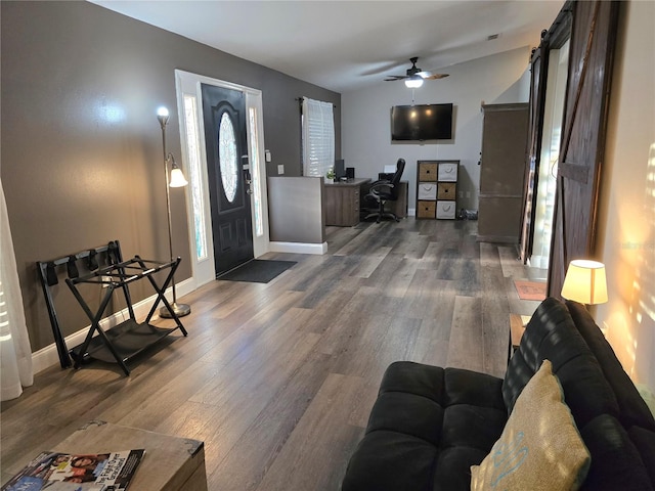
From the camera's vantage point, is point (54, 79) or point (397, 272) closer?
point (54, 79)

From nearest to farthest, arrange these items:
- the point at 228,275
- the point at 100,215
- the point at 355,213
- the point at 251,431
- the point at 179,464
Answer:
the point at 179,464
the point at 251,431
the point at 100,215
the point at 228,275
the point at 355,213

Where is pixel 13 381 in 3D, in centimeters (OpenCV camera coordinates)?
(-180, 78, 252)

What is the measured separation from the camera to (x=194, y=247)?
14.4 feet

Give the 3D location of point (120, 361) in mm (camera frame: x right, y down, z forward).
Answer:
(-1307, 732, 2773)

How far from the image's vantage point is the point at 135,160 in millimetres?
3539

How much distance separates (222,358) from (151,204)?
1579 millimetres

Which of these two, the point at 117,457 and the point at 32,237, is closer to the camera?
the point at 117,457

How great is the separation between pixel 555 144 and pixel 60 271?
4.67m

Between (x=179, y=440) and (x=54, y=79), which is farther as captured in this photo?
(x=54, y=79)

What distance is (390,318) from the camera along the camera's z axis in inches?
141

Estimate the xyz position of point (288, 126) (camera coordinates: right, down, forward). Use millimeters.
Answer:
(-576, -1744, 6434)

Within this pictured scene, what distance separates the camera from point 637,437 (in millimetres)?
986

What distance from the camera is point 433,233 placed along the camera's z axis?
22.9 ft

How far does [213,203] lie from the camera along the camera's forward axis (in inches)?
183

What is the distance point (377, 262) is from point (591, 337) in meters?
3.87

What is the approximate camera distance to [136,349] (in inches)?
117

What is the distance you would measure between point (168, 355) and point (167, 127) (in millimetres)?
2029

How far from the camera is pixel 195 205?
4.40 metres

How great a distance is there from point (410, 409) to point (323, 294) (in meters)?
2.58

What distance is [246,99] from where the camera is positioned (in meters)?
5.17

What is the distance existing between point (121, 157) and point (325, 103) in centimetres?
501

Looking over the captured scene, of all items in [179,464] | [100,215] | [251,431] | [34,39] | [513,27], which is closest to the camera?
[179,464]
